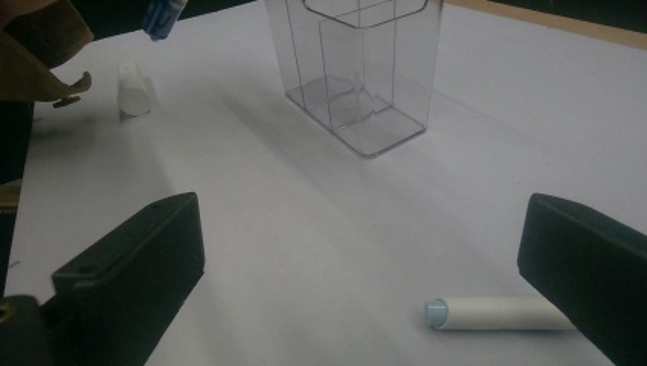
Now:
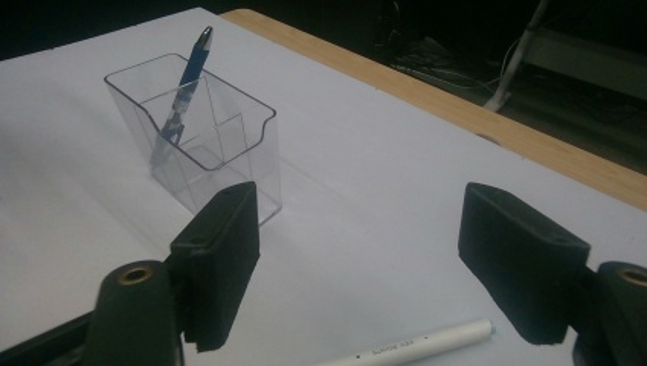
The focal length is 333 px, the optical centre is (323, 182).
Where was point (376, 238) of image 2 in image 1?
[559, 170]
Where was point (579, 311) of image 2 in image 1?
on the gripper
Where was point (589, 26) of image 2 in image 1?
out of view
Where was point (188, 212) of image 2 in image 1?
[322, 129]
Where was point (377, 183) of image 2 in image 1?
[557, 115]
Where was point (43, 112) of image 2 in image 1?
[202, 53]
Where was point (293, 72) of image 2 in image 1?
[440, 18]
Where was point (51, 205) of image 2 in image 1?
[197, 115]
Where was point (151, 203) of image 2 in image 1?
[284, 119]
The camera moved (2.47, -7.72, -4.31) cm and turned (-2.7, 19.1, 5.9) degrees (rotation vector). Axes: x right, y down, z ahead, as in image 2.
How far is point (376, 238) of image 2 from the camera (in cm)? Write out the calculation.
Match in image 1: (559, 170)
Lens distortion: small
Without the rotation = (559, 170) rotated by (2.7, -19.1, -5.9) degrees = (418, 142)
Parallax in y = 142 - 238 = -96 px
Pixels from centre = 142 - 182 = -40 px
Depth = (focal length * move down - pixels from centre * move ahead) / parallax = (333 * (-7.72) - (-40) * (-4.31)) / (-96) = (-2570.76 - 172.4) / (-96) = -2743.16 / (-96) = 28.6 cm
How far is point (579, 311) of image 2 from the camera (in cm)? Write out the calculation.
Match in image 1: it moves with the camera, so can't triangulate
Depth by eye ~ 6.2 cm
